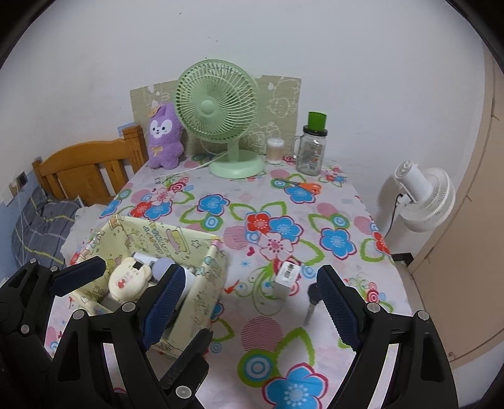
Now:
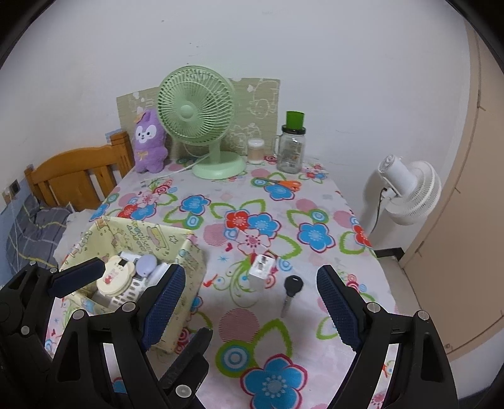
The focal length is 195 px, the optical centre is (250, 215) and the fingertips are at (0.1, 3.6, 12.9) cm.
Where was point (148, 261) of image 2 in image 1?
[165, 264]
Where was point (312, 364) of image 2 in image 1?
[333, 372]
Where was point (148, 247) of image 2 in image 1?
[166, 250]
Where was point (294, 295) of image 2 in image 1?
[317, 303]
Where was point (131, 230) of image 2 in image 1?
[148, 232]
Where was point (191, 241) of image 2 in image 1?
[217, 247]
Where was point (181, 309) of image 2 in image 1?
[204, 318]
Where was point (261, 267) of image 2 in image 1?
[288, 275]
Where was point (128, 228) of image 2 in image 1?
[145, 229]
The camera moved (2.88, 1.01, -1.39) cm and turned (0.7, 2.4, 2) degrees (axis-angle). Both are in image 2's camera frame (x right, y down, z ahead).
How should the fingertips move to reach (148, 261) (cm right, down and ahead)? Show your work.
Match in image 1: (165, 264)
Lens distortion: too large to triangulate
Depth by eye ≈ 28.4 cm
Right of the camera ≈ -16.9 cm
Down from the camera ≈ 7.6 cm
From the fingertips = (right, down, depth) − fingertips = (-16.9, 7.6, 28.4) − (0.1, 3.6, 12.9) = (-17.0, 4.0, 15.5) cm
Is that point where the fingertips would close? no
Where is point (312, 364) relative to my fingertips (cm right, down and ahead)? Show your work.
Match in image 1: (333, 372)
Lens distortion: too large to triangulate
Depth by eye ≈ 19.6 cm
Right of the camera ≈ 8.5 cm
Down from the camera ≈ 20.3 cm
From the fingertips = (right, down, depth) − fingertips = (8.5, 20.3, 19.6) − (0.1, 3.6, 12.9) = (8.4, 16.7, 6.7) cm
Is that point where the fingertips would close? no
